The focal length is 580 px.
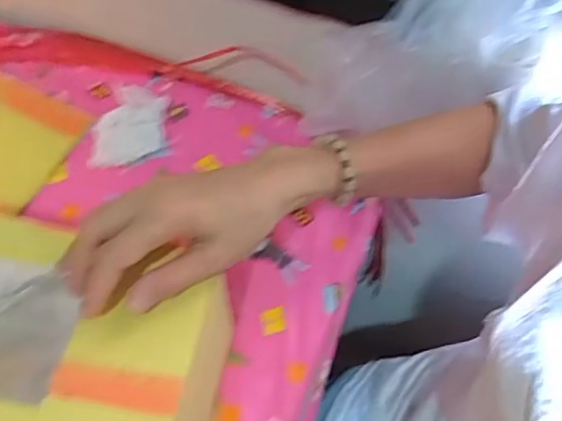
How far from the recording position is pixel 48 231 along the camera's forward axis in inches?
15.98

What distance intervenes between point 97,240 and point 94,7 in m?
0.370

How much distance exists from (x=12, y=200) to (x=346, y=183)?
0.365m

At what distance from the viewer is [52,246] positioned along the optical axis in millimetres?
399

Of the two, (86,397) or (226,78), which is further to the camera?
(226,78)

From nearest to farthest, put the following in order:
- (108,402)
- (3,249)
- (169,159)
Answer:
(108,402) → (3,249) → (169,159)

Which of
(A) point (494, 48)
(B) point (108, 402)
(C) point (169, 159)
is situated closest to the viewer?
(B) point (108, 402)

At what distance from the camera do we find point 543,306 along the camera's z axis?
277 millimetres

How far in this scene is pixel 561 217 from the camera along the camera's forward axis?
0.347 m

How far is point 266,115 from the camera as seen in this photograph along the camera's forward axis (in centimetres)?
61.4

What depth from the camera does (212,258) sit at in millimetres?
360

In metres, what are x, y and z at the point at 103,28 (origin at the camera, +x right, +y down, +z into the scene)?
(-0.197, -0.202, 0.642)

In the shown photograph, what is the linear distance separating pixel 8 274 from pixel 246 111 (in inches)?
12.05

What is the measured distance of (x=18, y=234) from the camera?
1.317ft

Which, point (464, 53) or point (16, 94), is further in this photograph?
point (16, 94)

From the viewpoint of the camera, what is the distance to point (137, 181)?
0.571m

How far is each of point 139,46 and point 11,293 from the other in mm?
346

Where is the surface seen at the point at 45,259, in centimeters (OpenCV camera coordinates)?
(-16.0, 3.3, 39.5)

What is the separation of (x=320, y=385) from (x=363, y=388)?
3.77 inches

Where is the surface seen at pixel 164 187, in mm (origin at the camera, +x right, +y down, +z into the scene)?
(-70, -14, 349)

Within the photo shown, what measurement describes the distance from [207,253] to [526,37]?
0.320 meters

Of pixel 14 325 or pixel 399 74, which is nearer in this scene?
pixel 14 325

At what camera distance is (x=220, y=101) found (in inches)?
24.19
